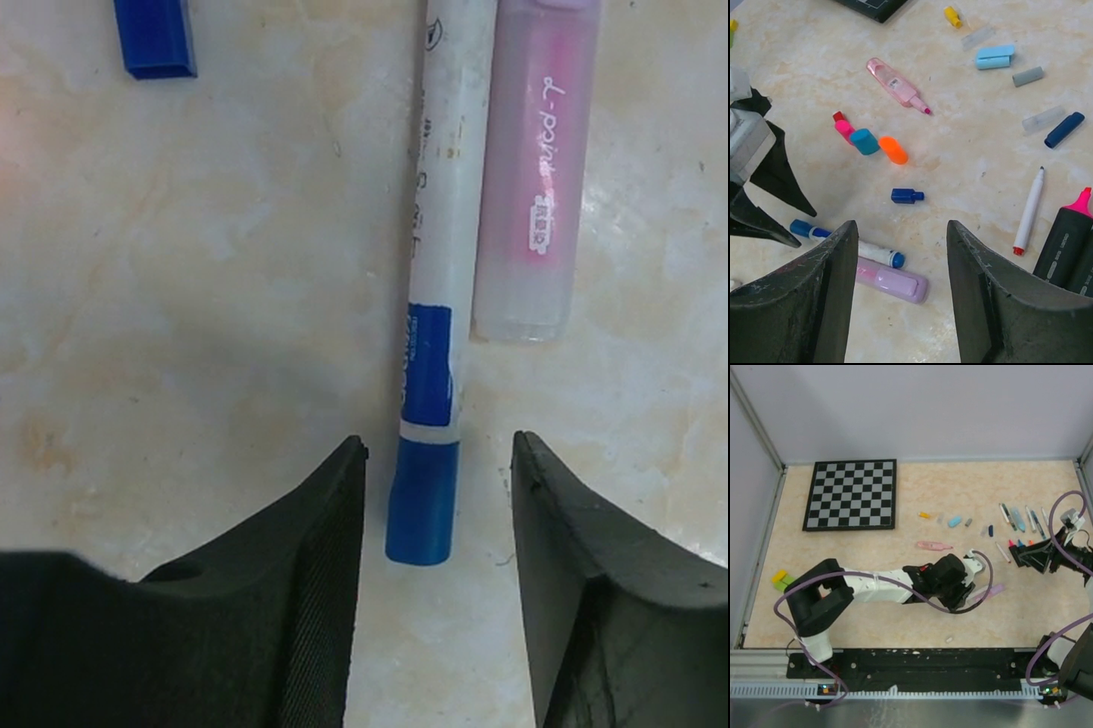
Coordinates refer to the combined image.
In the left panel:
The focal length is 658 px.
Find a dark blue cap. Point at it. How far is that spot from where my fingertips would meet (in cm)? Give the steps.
Where the fingertips would meet: at (443, 449), depth ≈ 14.9 cm
Dark blue cap: at (153, 38), depth ≈ 13.3 cm
Ahead = object depth - fingertip depth = 13.3 - 14.9 = -1.6 cm
Right of the fingertips ≈ -5.9 cm
Down from the fingertips ≈ -8.6 cm
Total distance = √(ahead² + right² + down²) = √((-1.6)² + (-5.9)² + (-8.6)²) = 10.6 cm
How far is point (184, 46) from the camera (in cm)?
13.5
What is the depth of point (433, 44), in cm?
14.1
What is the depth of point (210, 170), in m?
0.15
